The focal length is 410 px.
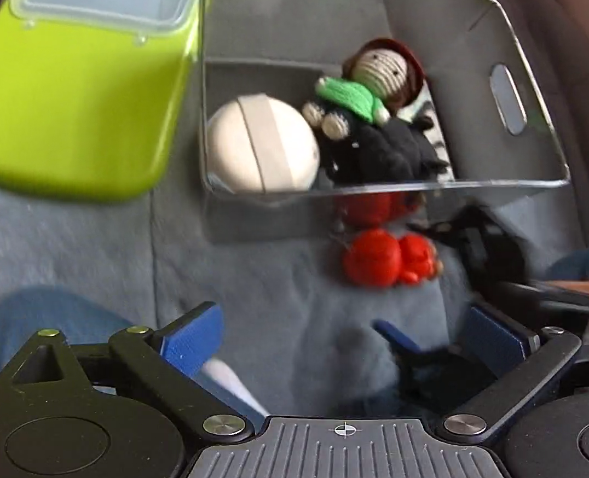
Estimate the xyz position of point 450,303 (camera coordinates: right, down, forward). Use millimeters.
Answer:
(158, 68, 395)

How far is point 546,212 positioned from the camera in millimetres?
450

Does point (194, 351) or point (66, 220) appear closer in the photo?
point (194, 351)

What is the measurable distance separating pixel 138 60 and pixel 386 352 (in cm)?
35.3

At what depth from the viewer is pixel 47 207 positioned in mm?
295

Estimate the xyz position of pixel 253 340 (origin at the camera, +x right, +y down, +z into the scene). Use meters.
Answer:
(-0.035, 0.083, 0.329)

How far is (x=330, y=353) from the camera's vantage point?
0.35m

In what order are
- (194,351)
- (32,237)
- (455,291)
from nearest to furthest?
(194,351), (32,237), (455,291)

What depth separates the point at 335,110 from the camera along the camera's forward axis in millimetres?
332

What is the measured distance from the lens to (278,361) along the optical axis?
33.2 centimetres

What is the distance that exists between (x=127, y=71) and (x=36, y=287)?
0.659 ft

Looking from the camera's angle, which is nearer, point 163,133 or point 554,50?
point 163,133

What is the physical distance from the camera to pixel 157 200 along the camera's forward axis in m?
0.33

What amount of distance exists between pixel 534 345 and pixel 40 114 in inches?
14.48

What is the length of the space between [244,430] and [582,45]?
0.72 meters

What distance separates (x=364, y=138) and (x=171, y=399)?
0.953 ft

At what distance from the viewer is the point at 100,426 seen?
0.198 feet

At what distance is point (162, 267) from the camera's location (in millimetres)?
319

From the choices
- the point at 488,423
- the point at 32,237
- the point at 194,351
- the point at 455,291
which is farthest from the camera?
the point at 455,291

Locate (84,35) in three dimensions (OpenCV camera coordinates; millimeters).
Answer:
(-208, -187, 320)

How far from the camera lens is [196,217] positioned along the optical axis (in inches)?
13.19

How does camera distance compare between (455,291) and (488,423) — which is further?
(455,291)
